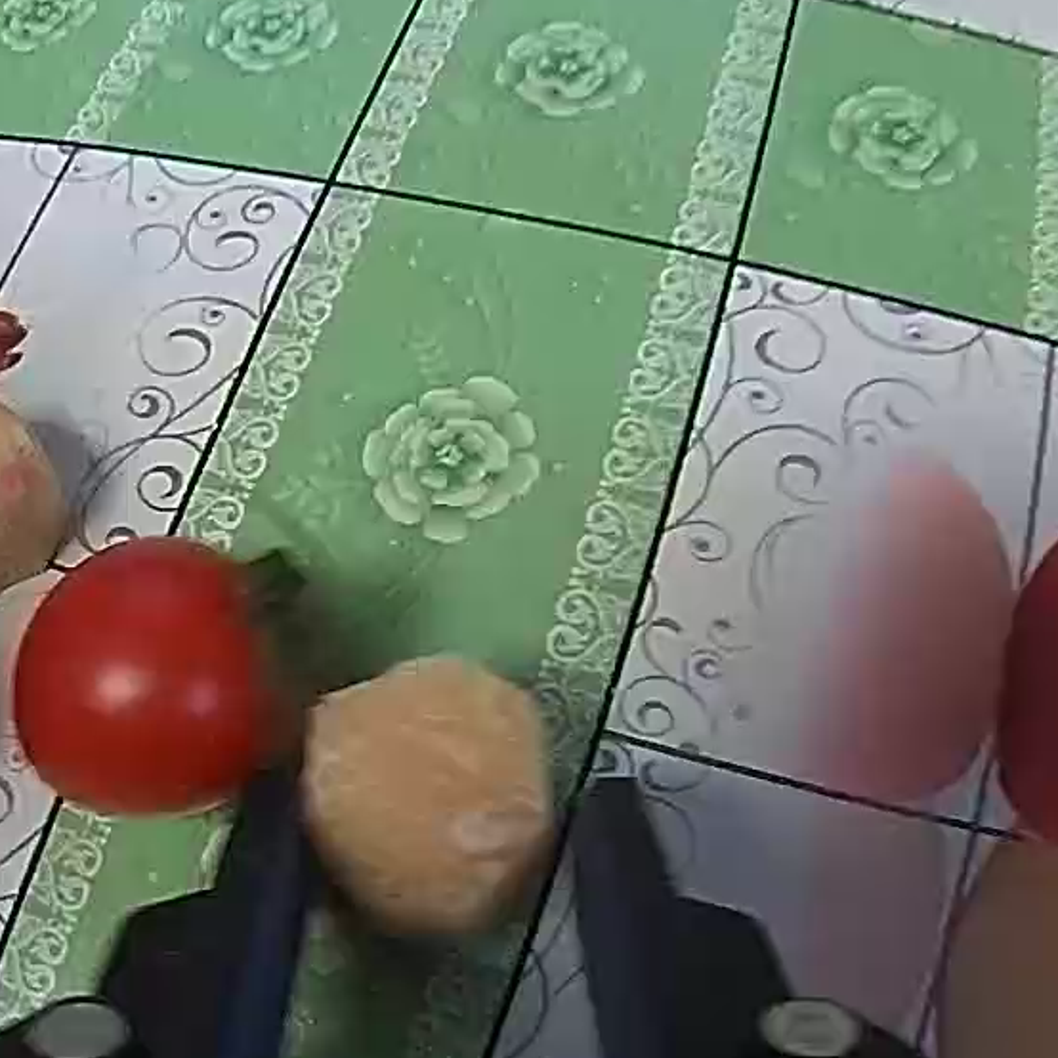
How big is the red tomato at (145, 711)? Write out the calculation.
Actual span ≈ 2.8 cm
Edge pixels: (105, 551), (171, 812)
Span in the image = sqrt((171 - 105)^2 + (812 - 551)^2) = 269 px
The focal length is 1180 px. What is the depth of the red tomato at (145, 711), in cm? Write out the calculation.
Depth = focal length * actual span / span in the image = 1180 * 2.8 / 269 = 12.3 cm
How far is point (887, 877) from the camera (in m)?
0.123
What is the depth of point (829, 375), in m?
0.148
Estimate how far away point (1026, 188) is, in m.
0.155
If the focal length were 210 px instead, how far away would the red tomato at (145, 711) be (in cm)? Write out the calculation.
Depth = focal length * actual span / span in the image = 210 * 2.8 / 269 = 2.2 cm
